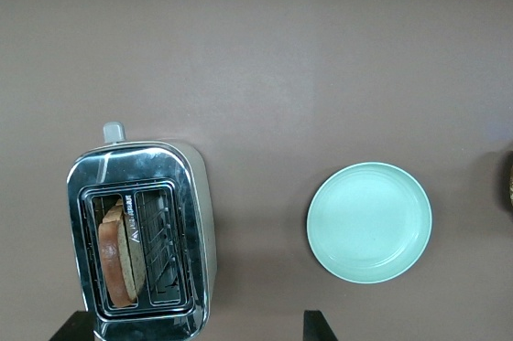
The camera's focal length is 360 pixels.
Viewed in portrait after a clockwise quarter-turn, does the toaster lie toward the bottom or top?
top
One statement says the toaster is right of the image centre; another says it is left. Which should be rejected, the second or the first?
the first
